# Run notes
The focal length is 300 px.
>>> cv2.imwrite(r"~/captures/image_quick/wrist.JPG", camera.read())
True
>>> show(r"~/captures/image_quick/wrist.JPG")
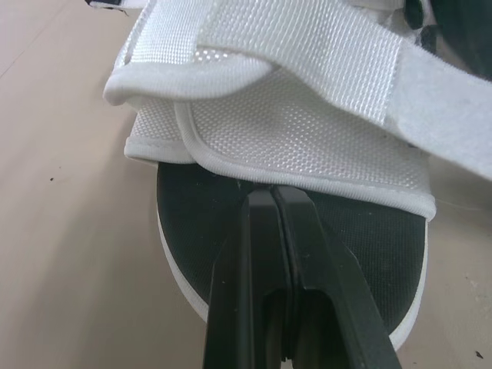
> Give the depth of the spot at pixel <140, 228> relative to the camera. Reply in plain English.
Its depth is about 12.4cm.
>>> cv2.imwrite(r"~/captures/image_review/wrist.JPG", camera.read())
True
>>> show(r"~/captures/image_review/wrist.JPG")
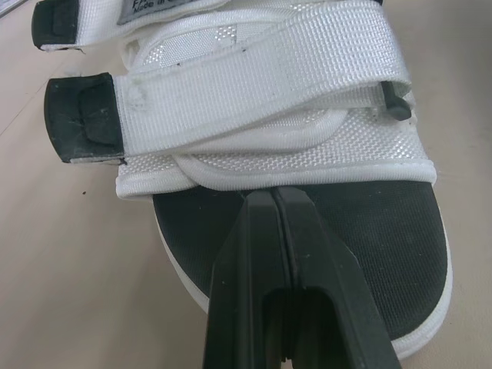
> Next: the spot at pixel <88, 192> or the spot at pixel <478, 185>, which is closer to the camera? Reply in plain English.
The spot at pixel <478, 185> is closer to the camera.
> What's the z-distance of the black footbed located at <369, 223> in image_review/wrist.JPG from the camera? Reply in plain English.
Roughly 9.2cm from the viewpoint.
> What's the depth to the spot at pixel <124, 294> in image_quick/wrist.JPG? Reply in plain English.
That's 11.1cm.
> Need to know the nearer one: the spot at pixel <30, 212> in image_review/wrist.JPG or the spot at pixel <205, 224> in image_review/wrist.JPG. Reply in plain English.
I'd say the spot at pixel <205, 224> in image_review/wrist.JPG.
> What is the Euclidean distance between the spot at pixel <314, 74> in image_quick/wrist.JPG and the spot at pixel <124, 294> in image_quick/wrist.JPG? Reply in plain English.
Around 9.9cm, point to point.
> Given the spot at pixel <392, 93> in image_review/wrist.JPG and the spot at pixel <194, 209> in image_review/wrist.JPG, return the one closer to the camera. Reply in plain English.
The spot at pixel <392, 93> in image_review/wrist.JPG, I think.
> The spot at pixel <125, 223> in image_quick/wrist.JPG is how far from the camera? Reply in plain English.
The depth is 12.7cm.
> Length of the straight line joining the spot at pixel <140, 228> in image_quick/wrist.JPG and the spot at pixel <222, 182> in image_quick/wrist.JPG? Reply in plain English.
Roughly 4.5cm in a straight line.
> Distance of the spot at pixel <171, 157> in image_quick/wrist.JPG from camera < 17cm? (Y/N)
Y
